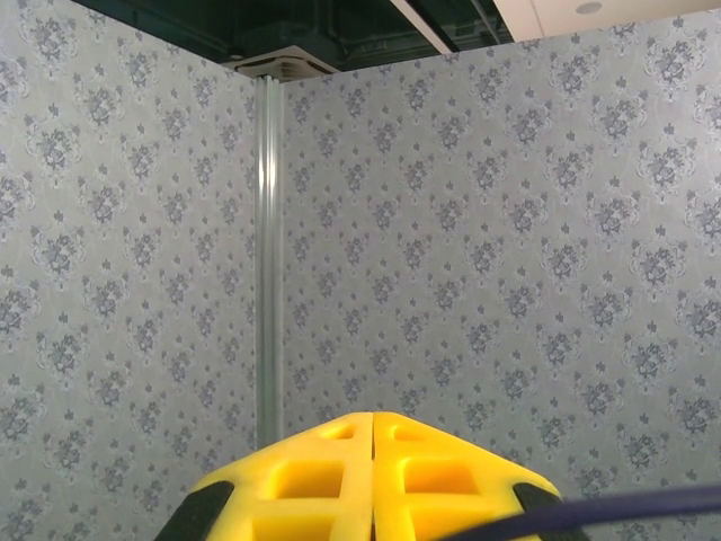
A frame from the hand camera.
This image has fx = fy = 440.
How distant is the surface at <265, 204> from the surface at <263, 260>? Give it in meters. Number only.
0.109
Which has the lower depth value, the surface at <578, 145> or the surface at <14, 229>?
surface at <14, 229>
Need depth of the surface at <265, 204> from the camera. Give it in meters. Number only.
0.853
